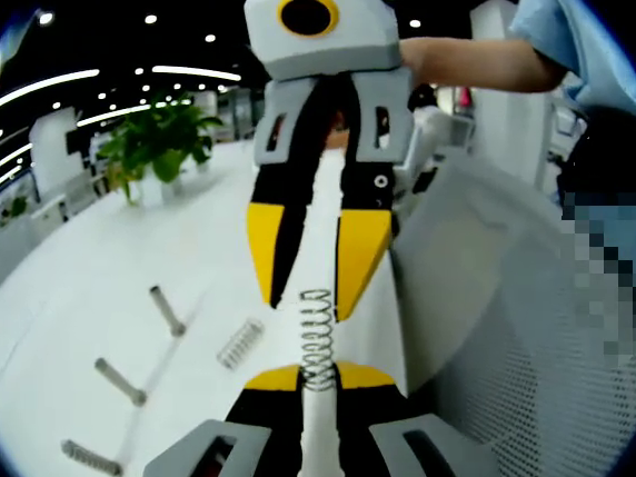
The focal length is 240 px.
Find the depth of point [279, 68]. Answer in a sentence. Along the camera's viewing axis, point [279, 68] is 10.7 centimetres out.
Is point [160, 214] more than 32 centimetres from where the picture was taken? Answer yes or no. Yes
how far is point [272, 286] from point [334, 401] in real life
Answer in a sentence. In the real scene, point [334, 401] and point [272, 286] are separated by 10.9 centimetres, point to point.
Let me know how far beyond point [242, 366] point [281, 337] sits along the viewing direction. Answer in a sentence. Subtracting the depth of point [242, 366] from that of point [281, 337] gives 2.8 centimetres.
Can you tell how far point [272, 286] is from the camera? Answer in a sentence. The picture puts point [272, 286] at a depth of 10.6 centimetres.
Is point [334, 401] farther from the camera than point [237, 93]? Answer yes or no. No
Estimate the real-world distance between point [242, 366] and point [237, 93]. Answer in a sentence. Point [242, 366] and point [237, 93] are 598.3 centimetres apart.
